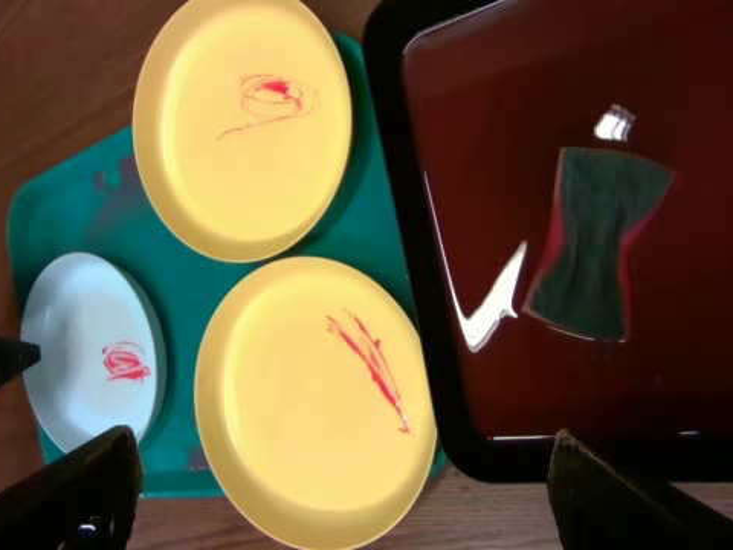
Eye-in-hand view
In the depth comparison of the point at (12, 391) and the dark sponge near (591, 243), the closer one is the dark sponge near (591, 243).
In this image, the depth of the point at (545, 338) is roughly 28 centimeters.
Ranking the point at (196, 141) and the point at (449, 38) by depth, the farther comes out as the point at (196, 141).
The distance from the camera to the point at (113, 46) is 43 centimeters.
